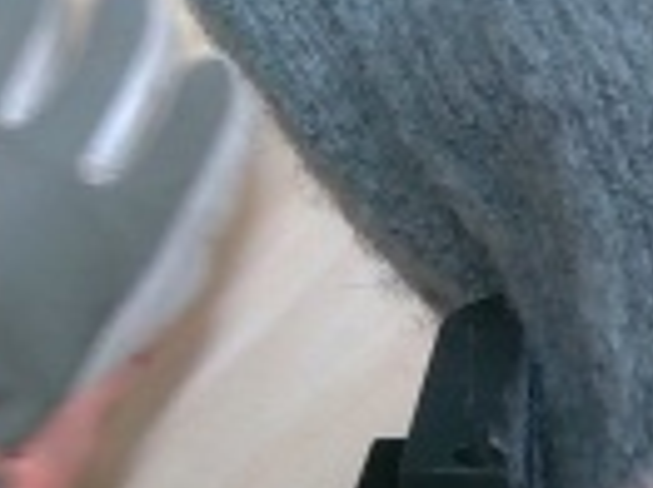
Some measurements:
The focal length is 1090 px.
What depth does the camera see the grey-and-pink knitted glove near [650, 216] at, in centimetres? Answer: Around 8.7 centimetres.
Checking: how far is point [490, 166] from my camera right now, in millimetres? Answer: Roughly 97 millimetres from the viewpoint.
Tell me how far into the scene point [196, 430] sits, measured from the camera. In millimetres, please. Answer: 283 millimetres.
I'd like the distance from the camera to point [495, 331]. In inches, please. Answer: Point [495, 331] sits about 3.8 inches away.
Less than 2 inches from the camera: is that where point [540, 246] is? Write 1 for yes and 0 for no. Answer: 0
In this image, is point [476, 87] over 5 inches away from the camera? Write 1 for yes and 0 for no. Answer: 0
